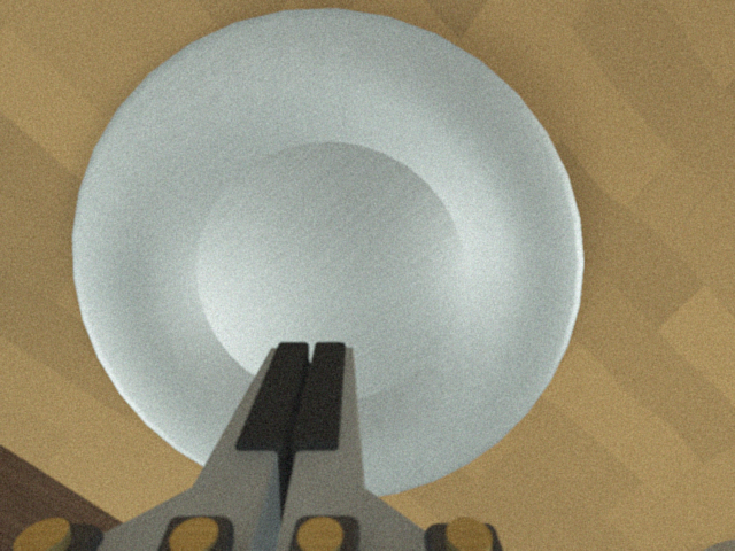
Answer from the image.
sensor-to-surface at (x=574, y=451) distance (meters): 0.239
the surface at (x=86, y=132) z distance from camera (meters): 0.196
the plate located at (x=331, y=235) distance to camera (meters): 0.204
the surface at (x=625, y=251) camera distance (meters): 0.209
camera-nearest of the surface at (x=588, y=507) and the surface at (x=173, y=77): surface at (x=173, y=77)
